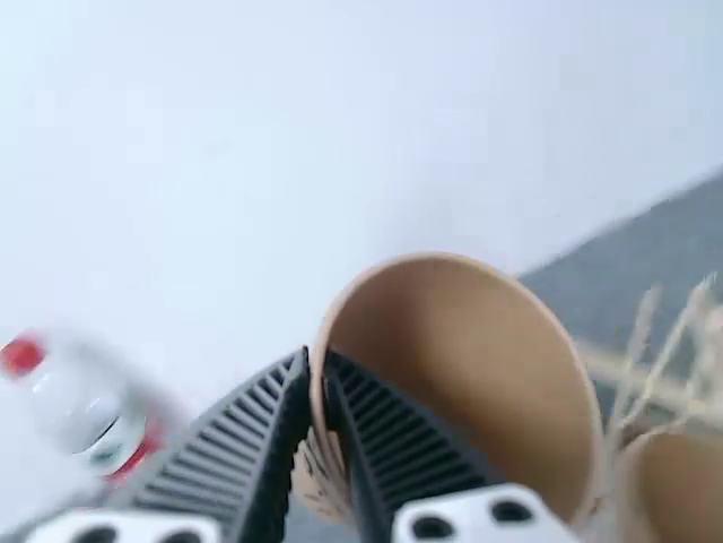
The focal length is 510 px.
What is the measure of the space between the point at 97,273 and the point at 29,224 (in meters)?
0.07

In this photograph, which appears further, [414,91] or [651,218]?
[651,218]

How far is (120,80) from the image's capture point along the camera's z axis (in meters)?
0.39

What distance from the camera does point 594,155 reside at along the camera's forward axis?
21.00 inches

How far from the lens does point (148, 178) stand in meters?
0.44

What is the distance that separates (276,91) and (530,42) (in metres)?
0.22

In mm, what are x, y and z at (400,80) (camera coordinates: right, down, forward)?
(43, -157, 438)

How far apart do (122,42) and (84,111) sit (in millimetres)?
63

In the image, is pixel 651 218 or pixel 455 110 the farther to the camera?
pixel 651 218

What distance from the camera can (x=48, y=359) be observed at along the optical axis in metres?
0.46

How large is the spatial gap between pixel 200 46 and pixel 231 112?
0.177 ft

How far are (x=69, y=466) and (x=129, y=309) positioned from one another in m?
0.17

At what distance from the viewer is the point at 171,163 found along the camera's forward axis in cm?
43.6

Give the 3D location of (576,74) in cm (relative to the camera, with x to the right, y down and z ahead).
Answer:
(20.8, -17.5, 47.4)

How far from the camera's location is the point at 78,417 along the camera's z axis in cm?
45.6

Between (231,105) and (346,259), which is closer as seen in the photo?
(231,105)

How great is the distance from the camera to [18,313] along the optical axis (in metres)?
0.47

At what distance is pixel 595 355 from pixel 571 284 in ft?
0.31

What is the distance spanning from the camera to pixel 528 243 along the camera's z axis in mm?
581

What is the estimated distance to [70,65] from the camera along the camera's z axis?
0.38 metres

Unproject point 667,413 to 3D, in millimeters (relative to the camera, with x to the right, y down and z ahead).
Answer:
(261, 121, 424)
